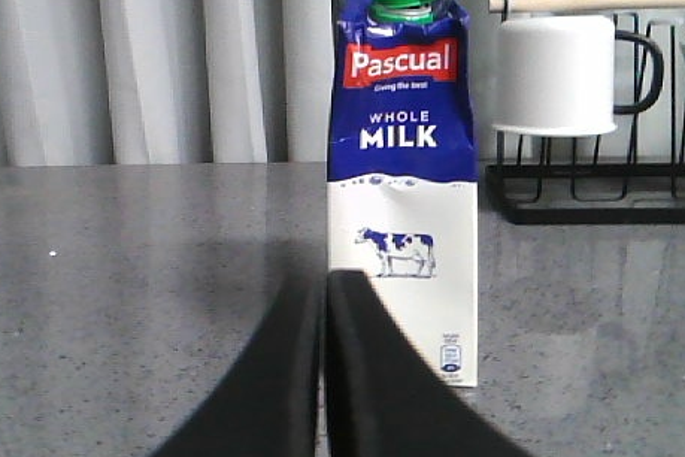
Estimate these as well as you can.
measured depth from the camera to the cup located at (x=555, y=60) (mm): 543
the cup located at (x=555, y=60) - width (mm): 87
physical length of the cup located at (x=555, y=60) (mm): 124
